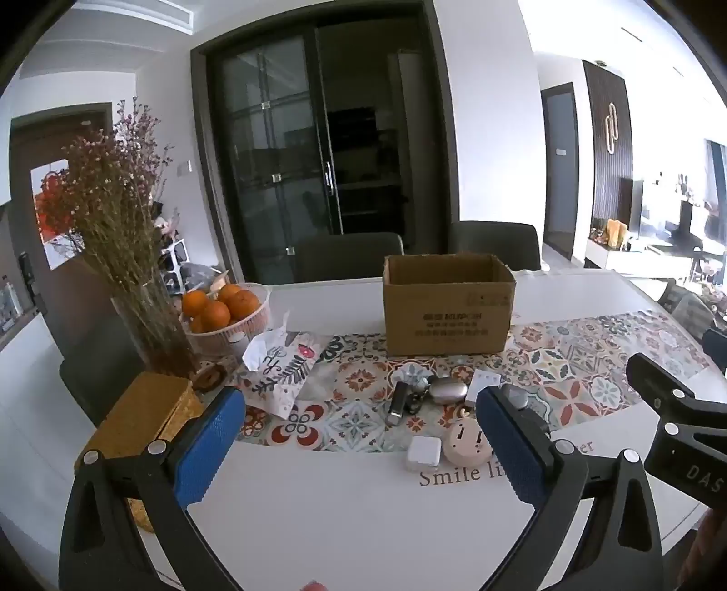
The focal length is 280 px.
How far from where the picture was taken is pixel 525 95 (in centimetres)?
107.3

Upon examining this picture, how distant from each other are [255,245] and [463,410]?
1.819 metres

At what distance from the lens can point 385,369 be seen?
0.508m

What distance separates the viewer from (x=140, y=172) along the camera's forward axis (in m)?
0.329

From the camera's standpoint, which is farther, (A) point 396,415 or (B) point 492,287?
(B) point 492,287

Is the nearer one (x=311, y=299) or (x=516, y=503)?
(x=516, y=503)

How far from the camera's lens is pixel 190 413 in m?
0.367

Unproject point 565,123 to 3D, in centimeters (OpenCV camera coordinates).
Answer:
(257.6, -233.9, 219.7)

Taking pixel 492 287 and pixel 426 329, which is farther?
pixel 426 329

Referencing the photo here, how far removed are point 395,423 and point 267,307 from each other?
0.442 meters

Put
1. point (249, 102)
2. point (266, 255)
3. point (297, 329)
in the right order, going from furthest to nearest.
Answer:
point (266, 255)
point (249, 102)
point (297, 329)

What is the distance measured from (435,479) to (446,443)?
2.05 inches

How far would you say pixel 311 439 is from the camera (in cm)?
38.9

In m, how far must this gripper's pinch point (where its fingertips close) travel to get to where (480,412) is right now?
0.058

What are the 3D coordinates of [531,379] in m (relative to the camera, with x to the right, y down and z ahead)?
(0.308, 0.126, 0.424)

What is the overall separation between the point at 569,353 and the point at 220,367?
2.372 feet

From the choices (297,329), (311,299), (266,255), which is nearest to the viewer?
(297,329)

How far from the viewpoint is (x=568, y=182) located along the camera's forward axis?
266.5cm

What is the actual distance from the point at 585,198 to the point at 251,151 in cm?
312.1

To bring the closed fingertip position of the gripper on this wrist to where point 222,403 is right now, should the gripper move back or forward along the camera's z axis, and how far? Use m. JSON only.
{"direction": "back", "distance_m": 0.037}

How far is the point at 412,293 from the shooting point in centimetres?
45.3

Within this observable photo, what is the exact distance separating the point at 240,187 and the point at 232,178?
85 millimetres

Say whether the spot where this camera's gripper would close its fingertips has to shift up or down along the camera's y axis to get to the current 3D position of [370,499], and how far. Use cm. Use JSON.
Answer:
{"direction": "down", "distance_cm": 20.6}

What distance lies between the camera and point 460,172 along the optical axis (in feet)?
4.558

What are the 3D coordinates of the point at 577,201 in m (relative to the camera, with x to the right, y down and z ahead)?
(2.384, -1.186, 2.203)

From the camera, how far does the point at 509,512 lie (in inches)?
9.45

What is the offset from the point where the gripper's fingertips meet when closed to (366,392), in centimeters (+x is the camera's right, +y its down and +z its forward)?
(1.1, 10.6, 33.3)
